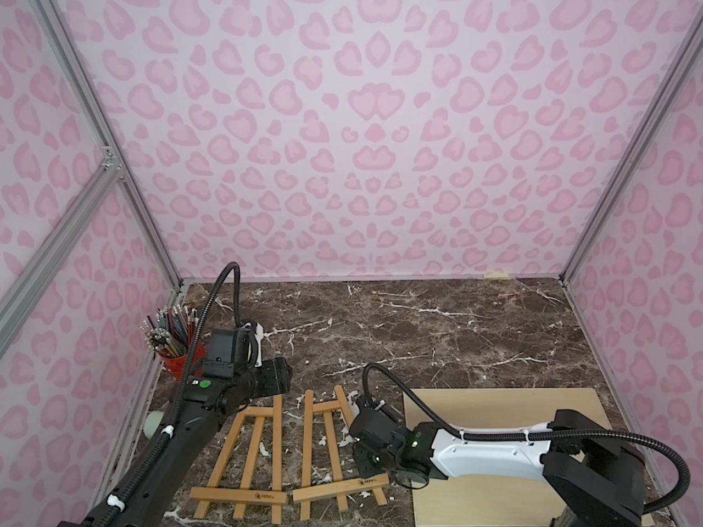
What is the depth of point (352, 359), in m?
1.056
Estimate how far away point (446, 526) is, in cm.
79.5
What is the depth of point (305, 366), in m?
1.045
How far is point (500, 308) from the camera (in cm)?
116.5
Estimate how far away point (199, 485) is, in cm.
86.0
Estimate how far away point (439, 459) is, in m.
0.595
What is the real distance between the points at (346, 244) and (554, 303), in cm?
62.0
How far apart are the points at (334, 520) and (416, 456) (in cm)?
30.5
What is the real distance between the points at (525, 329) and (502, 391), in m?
0.222
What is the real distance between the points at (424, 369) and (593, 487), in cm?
59.7
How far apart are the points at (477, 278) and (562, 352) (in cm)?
31.8
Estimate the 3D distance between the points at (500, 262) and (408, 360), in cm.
44.6
